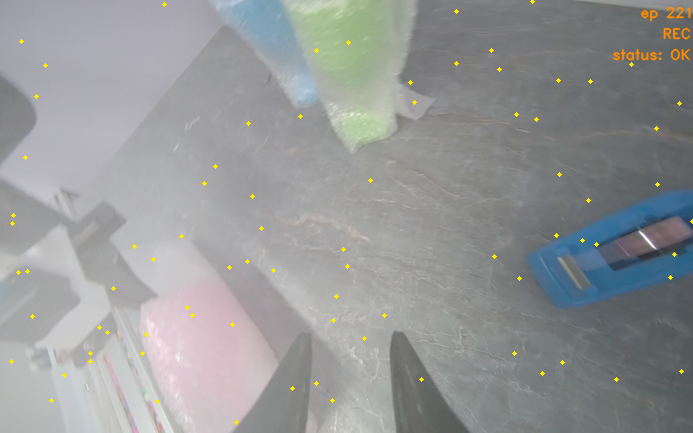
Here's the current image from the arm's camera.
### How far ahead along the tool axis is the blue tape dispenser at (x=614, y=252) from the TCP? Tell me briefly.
Approx. 10.1 cm.

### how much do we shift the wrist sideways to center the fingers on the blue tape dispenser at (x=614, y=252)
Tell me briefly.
Just about 21.5 cm to the right.

